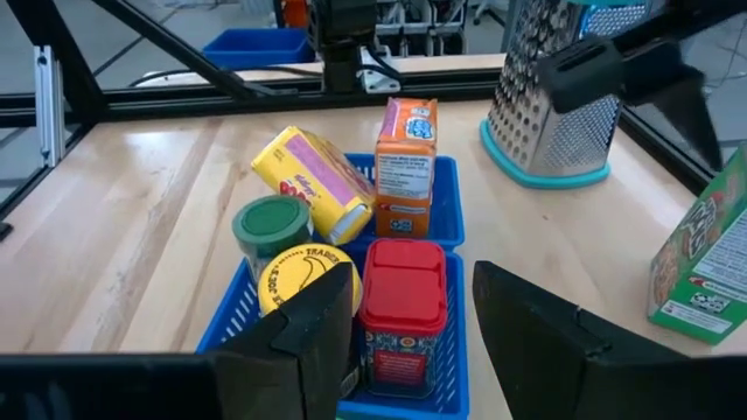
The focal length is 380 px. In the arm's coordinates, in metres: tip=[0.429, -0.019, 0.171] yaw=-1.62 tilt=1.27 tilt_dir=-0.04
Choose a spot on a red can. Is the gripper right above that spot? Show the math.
Red can: pixel (402, 309)
Going straight down, the gripper lands: below the picture
Gap right in the picture ≈ 0.001 m
Gap up in the picture ≈ 0.049 m
Picture right, in the arm's axes = (cos(yaw), sin(yaw)) = (cos(-1.62), sin(-1.62)) = (-0.049, -0.999)
Picture up, in the arm's axes = (-sin(yaw), cos(yaw)) = (0.999, -0.049)
Move = gap right × picture right + gap up × picture up = 0.001 × (-0.049, -0.999) + 0.049 × (0.999, -0.049) = (0.049, -0.003) m
Goal = tip + move = (0.429, -0.019) + (0.049, -0.003) = (0.478, -0.022) m
Length of the move = √(0.049² + (-0.003)²) = 0.049 m
Lined up (within 0.02 m)? 0.049 ≥ 0.02, so no
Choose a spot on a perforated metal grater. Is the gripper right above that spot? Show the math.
Perforated metal grater: pixel (524, 126)
Going straight down, the gripper lands: below the picture
Gap right in the picture ≈ 0.140 m
Gap up in the picture ≈ 0.290 m
Picture right, in the arm's axes = (cos(yaw), sin(yaw)) = (cos(-1.62), sin(-1.62)) = (-0.049, -0.999)
Picture up, in the arm's axes = (-sin(yaw), cos(yaw)) = (0.999, -0.049)
Move = gap right × picture right + gap up × picture up = 0.140 × (-0.049, -0.999) + 0.290 × (0.999, -0.049) = (0.283, -0.154) m
Goal = tip + move = (0.429, -0.019) + (0.283, -0.154) = (0.712, -0.173) m
Length of the move = √(0.283² + (-0.154)²) = 0.322 m
Lined up (within 0.02 m)? 0.322 ≥ 0.02, so no
